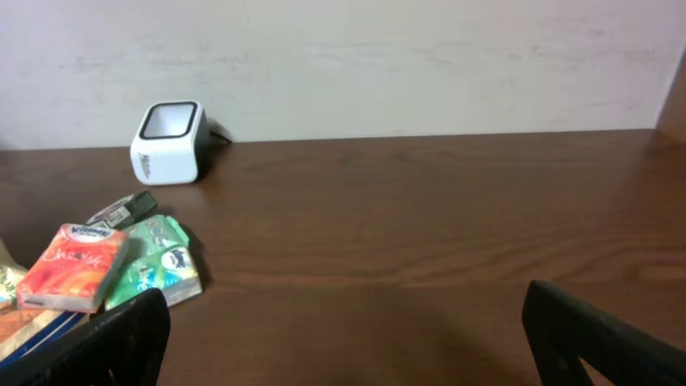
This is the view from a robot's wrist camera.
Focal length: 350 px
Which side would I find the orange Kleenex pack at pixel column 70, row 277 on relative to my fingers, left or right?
left
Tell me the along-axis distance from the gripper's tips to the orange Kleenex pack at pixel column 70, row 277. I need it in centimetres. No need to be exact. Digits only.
14
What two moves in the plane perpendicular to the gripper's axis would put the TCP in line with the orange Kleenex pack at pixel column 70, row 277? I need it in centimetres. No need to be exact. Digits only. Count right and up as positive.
(-21, -10)
